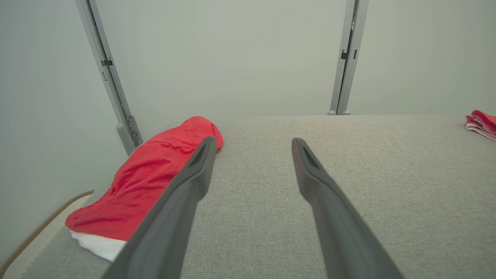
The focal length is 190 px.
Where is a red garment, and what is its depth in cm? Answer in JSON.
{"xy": [109, 219], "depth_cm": 22.5}
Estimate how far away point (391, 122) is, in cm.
45.1
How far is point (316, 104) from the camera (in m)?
0.865
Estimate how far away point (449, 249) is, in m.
0.193
